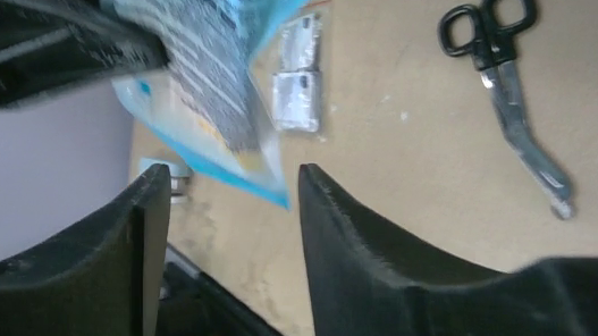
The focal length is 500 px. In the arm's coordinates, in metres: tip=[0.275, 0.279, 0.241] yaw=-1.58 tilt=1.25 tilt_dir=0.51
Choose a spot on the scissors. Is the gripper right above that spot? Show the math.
Scissors: at (493, 51)
Going straight down, the gripper lands at: (569, 164)
Gap right in the picture ≈ -0.038 m
Gap up in the picture ≈ 0.070 m
Picture right, in the arm's axes = (cos(yaw), sin(yaw)) = (cos(-1.58), sin(-1.58)) = (-0.009, -1.000)
Picture up, in the arm's axes = (-sin(yaw), cos(yaw)) = (1.000, -0.009)
Move = gap right × picture right + gap up × picture up = -0.038 × (-0.009, -1.000) + 0.070 × (1.000, -0.009) = (0.070, 0.037) m
Target = tip + move = (0.275, 0.279) + (0.070, 0.037) = (0.345, 0.316) m
Length of the move = √(0.070² + 0.037²) = 0.079 m
Lined up (within 0.02 m)? 0.079 ≥ 0.02, so no
